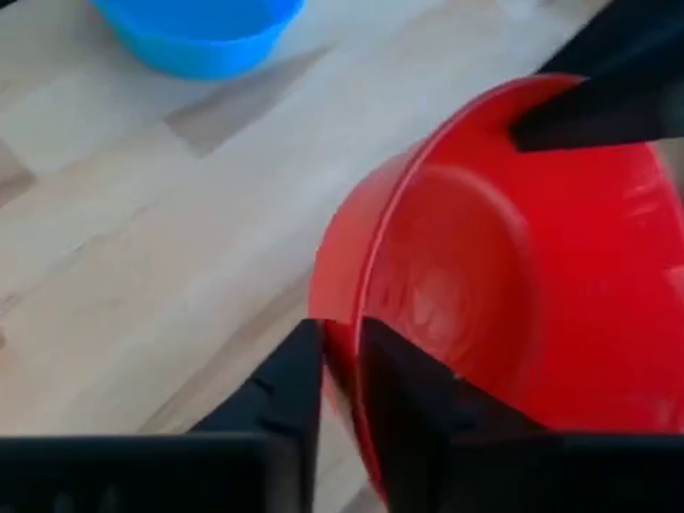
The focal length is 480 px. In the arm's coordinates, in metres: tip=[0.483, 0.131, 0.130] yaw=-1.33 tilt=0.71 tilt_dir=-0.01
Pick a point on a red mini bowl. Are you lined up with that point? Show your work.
Red mini bowl: pixel (510, 251)
Spot straight below the gripper: (266, 384)
Offset right in the image ~ 0.064 m
Offset up in the image ~ 0.036 m
Image right, in the arm's axes = (cos(yaw), sin(yaw)) = (cos(-1.33), sin(-1.33)) = (0.238, -0.971)
Image up, in the arm's axes = (-sin(yaw), cos(yaw)) = (0.971, 0.238)
Move = offset right * image right + offset up * image up = 0.064 * (0.238, -0.971) + 0.036 * (0.971, 0.238) = (0.050, -0.054) m
Goal = tip + move = (0.483, 0.131) + (0.050, -0.054) = (0.533, 0.077) m
Length of the move = sqrt(0.050**2 + (-0.054)**2) = 0.074 m
Lined up (within 0.02 m)? 0.074 >= 0.02, so no
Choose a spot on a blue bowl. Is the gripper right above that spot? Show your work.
Blue bowl: pixel (191, 26)
Spot straight below the gripper: (266, 384)
Offset right in the image ~ -0.051 m
Offset up in the image ~ 0.202 m
Image right, in the arm's axes = (cos(yaw), sin(yaw)) = (cos(-1.33), sin(-1.33)) = (0.238, -0.971)
Image up, in the arm's axes = (-sin(yaw), cos(yaw)) = (0.971, 0.238)
Move = offset right * image right + offset up * image up = -0.051 * (0.238, -0.971) + 0.202 * (0.971, 0.238) = (0.184, 0.098) m
Goal = tip + move = (0.483, 0.131) + (0.184, 0.098) = (0.667, 0.229) m
Length of the move = sqrt(0.184**2 + 0.098**2) = 0.208 m
Lined up (within 0.02 m)? 0.208 >= 0.02, so no
